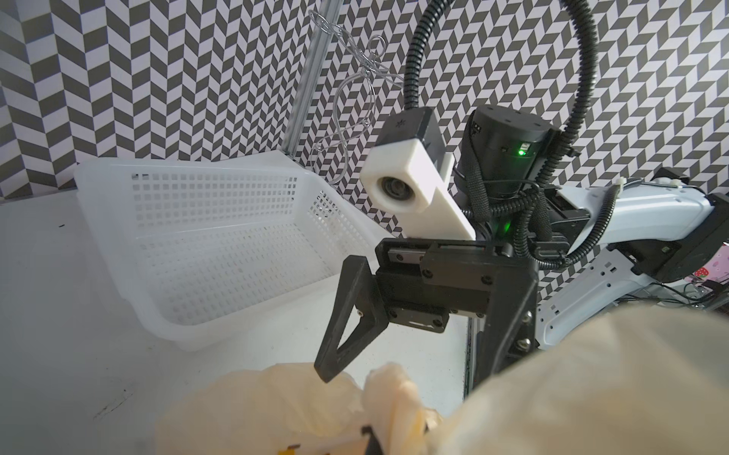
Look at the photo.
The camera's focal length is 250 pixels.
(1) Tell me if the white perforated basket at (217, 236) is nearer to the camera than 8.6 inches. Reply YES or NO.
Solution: NO
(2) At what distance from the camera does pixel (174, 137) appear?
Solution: about 19.0 inches
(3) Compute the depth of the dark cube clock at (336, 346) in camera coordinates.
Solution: I don't see a dark cube clock.
